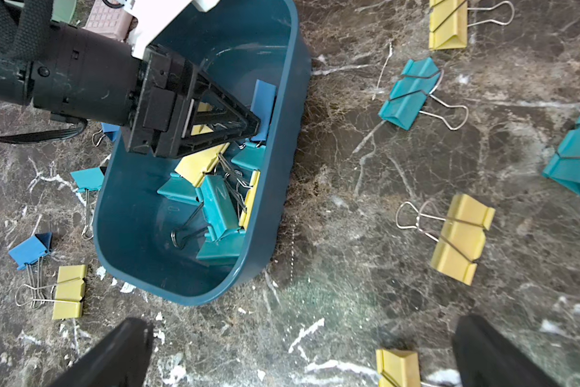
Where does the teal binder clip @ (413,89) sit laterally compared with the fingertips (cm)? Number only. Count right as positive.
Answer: 8.6
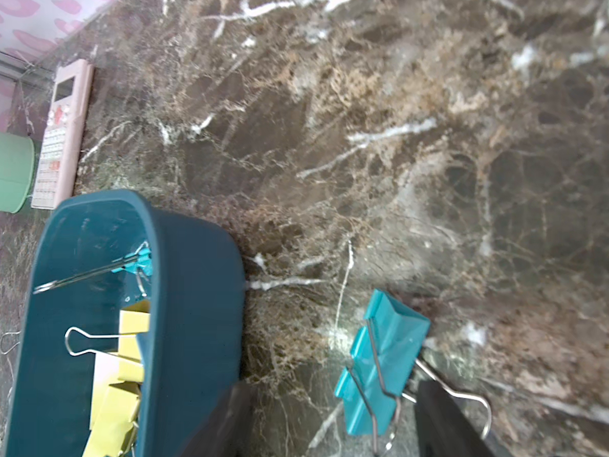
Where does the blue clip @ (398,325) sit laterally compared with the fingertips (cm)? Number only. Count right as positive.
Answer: 2.7
